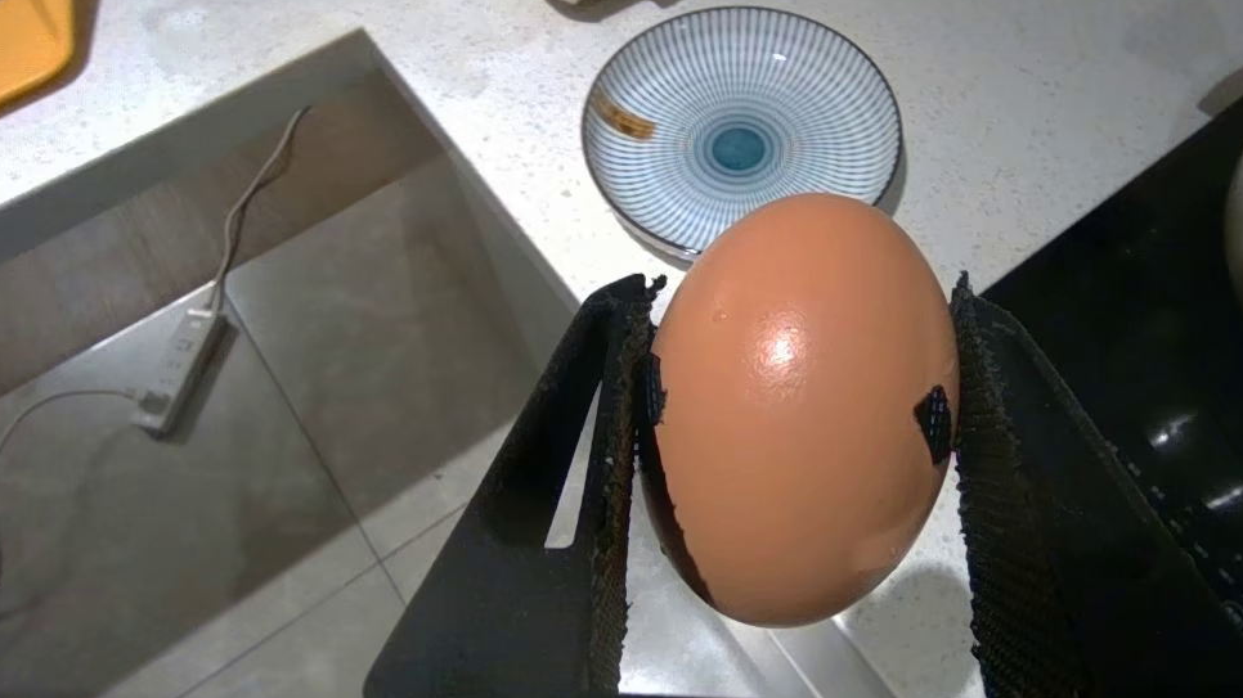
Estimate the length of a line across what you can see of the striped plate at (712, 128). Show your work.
Physical size ~ 17.7 cm
Edges: (590, 166), (881, 77)
Size in the image = sqrt((881 - 590)**2 + (166 - 77)**2) = 304 px
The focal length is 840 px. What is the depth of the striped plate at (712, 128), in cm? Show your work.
Depth = focal length * physical size / size in the image = 840 * 17.7 / 304 = 48.9 cm
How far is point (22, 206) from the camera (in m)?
0.49
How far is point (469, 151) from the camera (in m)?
0.50
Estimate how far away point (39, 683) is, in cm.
114.3
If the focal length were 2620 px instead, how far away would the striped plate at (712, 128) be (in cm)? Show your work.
Depth = focal length * physical size / size in the image = 2620 * 17.7 / 304 = 152.5 cm
